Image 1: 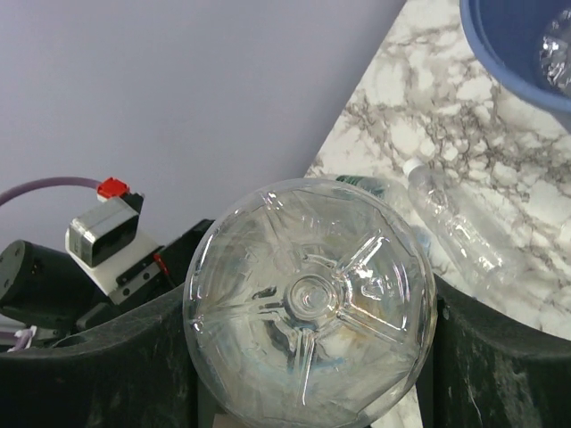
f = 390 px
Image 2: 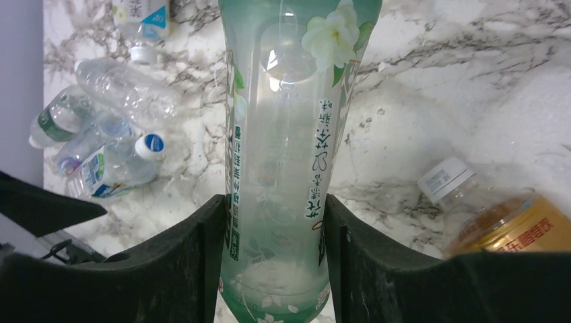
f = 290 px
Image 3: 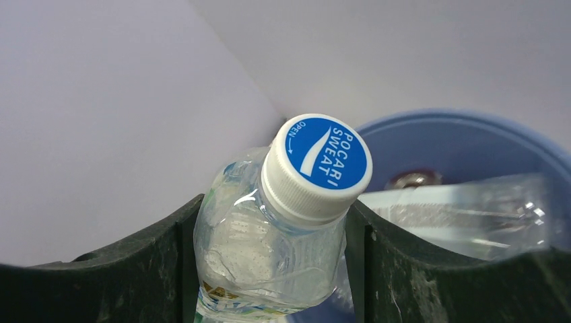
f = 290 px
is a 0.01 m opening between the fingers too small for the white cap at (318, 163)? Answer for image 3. yes
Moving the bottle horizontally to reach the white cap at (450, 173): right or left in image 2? right
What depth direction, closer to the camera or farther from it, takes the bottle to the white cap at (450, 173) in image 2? closer
